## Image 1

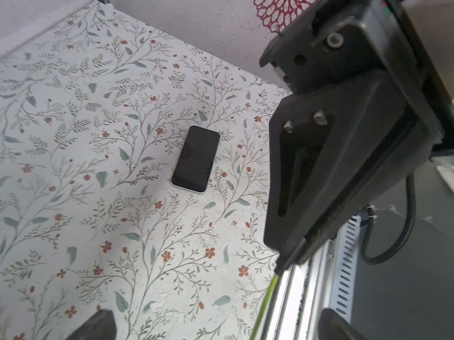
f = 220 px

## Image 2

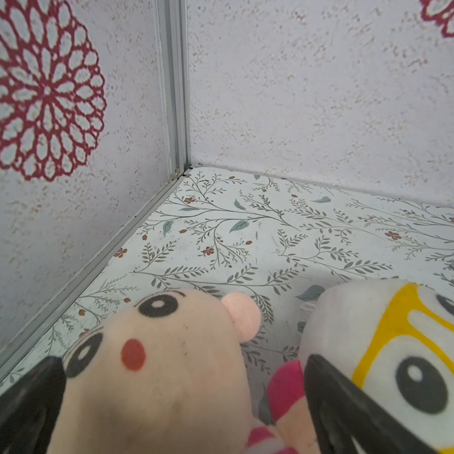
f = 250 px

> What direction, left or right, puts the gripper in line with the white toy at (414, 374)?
Right.
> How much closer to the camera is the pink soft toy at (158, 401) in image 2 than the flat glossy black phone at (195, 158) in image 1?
0.341 meters.
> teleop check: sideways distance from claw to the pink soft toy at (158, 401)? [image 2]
Left 0.013 meters.
